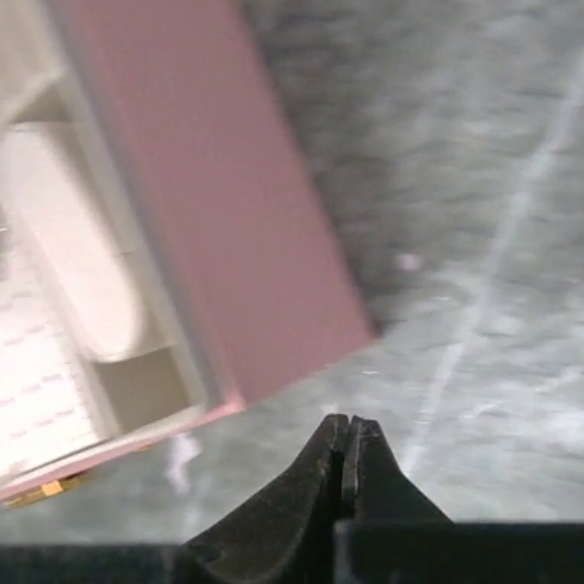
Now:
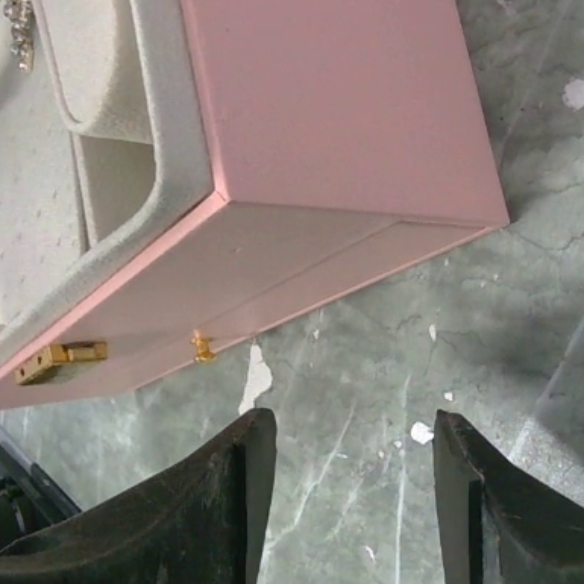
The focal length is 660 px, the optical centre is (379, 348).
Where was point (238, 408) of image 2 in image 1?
[171, 470]
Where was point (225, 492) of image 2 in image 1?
on the gripper
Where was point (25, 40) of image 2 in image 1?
out of view
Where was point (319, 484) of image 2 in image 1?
hidden
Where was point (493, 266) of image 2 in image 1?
[368, 365]
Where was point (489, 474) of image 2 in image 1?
on the gripper
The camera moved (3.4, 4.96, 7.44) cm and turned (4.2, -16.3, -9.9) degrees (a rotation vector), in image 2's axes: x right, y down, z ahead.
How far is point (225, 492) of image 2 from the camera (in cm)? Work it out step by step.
In image 1: it moves with the camera, so can't triangulate
Depth ≈ 10.7 cm
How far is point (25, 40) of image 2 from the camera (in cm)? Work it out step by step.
In image 1: out of view, so can't triangulate
Depth ≈ 16.8 cm
